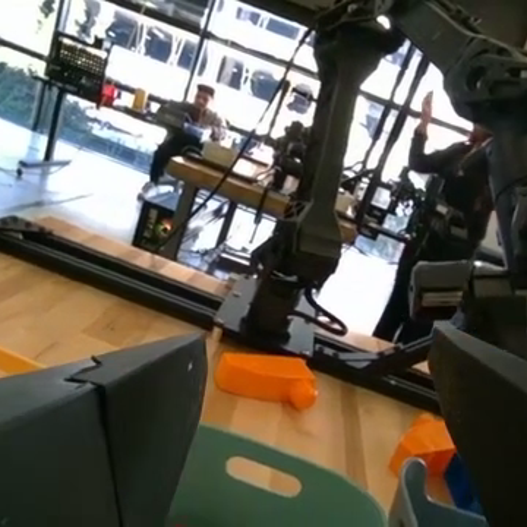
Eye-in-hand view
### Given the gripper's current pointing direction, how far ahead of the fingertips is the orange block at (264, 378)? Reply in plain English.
Depth-wise, along the approach, the orange block at (264, 378) lies in front of the fingers by 321 mm.

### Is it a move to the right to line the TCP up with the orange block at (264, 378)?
no

